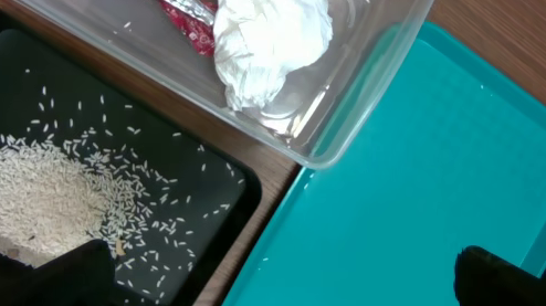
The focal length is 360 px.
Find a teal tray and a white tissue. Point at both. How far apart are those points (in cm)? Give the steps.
Teal tray: pixel (463, 171), depth ≈ 39.0 cm
White tissue: pixel (274, 21), depth ≈ 29.3 cm
Gap across the image ≈ 24.3 cm
Depth gap = 39.0 - 29.3 = 9.7 cm
Distance = √(gap across the image² + depth gap²) = √(24.3² + 9.7²) = 26.2 cm
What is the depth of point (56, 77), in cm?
30.7
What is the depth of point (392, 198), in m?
0.38
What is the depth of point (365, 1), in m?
0.35
